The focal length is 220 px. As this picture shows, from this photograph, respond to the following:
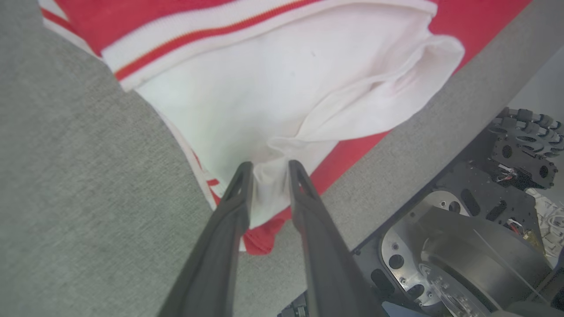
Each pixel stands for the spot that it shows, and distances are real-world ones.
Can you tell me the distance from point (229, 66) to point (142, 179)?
3.16 inches

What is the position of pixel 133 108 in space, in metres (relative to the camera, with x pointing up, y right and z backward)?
(0.024, -0.083, -0.117)

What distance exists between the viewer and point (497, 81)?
0.547ft

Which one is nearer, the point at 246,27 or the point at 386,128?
the point at 246,27

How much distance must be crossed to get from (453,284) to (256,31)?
40.9 centimetres

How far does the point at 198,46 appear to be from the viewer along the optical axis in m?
0.11

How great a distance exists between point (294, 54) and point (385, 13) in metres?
0.06

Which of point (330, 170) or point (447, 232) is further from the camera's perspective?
point (447, 232)

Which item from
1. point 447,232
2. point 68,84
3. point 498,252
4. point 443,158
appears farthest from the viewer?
point 447,232

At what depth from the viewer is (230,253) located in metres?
0.06

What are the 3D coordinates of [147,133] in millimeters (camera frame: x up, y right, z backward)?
(10, -75, -119)

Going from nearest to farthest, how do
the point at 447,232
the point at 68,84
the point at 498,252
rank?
the point at 68,84, the point at 498,252, the point at 447,232

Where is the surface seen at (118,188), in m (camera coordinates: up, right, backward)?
(-0.021, -0.092, -0.117)

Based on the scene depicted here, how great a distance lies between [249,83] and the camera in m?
0.12

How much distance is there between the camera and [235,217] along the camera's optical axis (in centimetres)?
7.3

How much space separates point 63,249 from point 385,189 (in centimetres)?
20.5

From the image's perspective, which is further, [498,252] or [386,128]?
[498,252]

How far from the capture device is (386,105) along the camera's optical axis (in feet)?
0.43

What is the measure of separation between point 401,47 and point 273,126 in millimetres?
91

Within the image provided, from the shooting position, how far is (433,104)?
15.2 centimetres

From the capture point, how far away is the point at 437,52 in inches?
5.10

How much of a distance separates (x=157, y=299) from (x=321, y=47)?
181 mm

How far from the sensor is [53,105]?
110 mm
